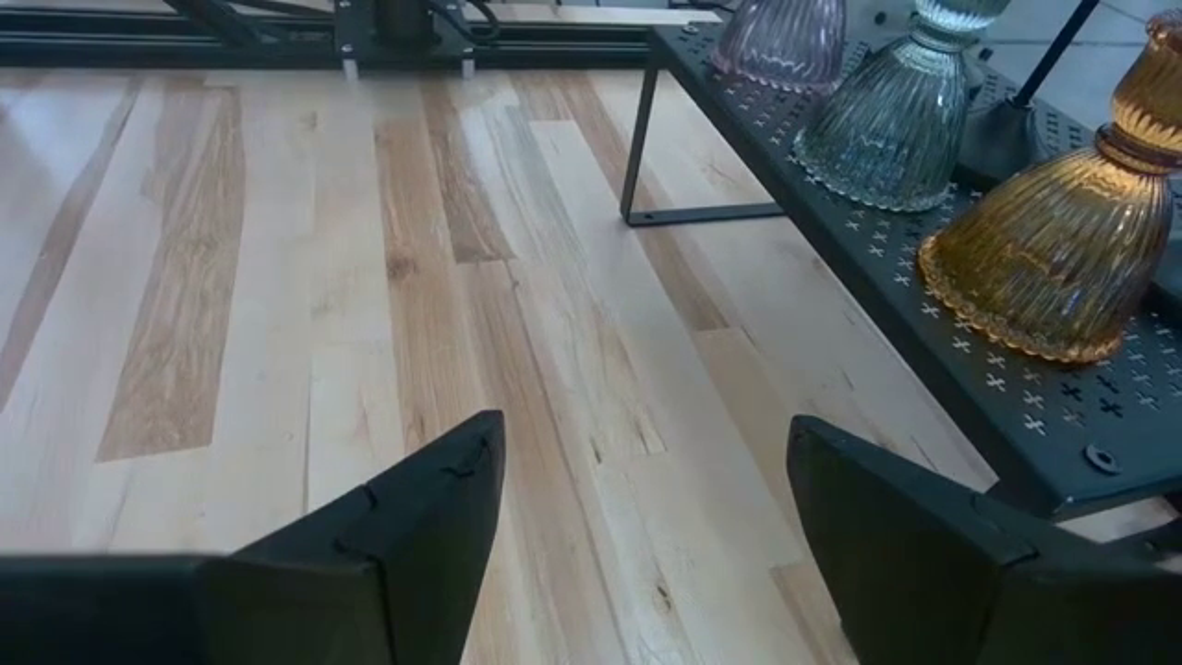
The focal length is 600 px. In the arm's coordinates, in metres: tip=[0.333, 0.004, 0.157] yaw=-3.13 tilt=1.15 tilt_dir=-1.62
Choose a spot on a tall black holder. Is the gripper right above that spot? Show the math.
Tall black holder: pixel (1000, 145)
Spot straight below the gripper: below the image
Gap right in the image ~ 0.178 m
Gap up in the image ~ 0.190 m
Image right, in the arm's axes = (cos(yaw), sin(yaw)) = (cos(-3.13), sin(-3.13)) = (-1.000, -0.012)
Image up, in the arm's axes = (-sin(yaw), cos(yaw)) = (0.012, -1.000)
Move = gap right * image right + gap up * image up = 0.178 * (-1.000, -0.012) + 0.190 * (0.012, -1.000) = (-0.176, -0.192) m
New position = tip + move = (0.333, 0.004) + (-0.176, -0.192) = (0.157, -0.188) m
Length of the move = sqrt((-0.176)**2 + (-0.192)**2) = 0.260 m
Lined up (within 0.02 m)? 0.260 >= 0.02, so no
